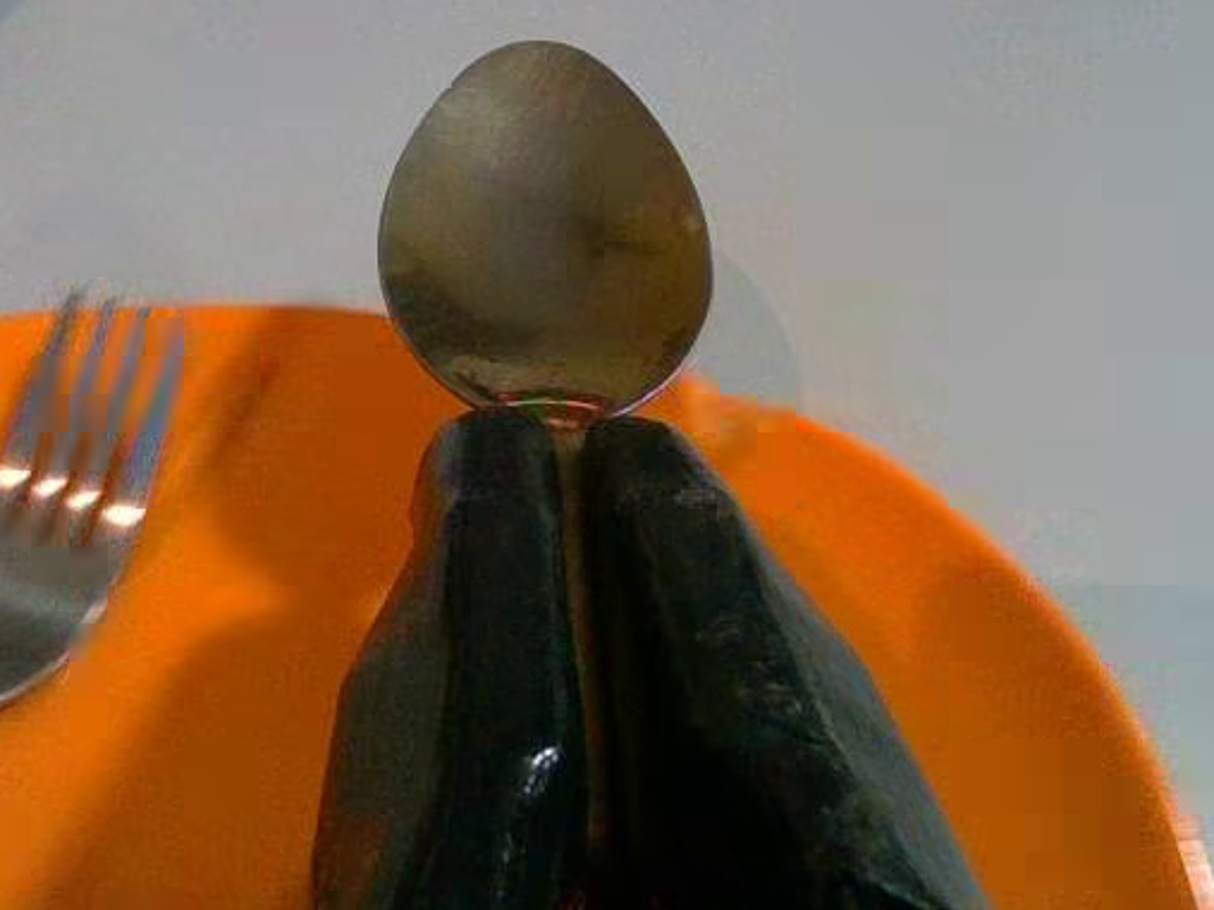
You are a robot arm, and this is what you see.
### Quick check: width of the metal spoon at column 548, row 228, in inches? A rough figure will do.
2 in

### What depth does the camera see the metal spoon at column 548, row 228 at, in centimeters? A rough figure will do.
12 cm

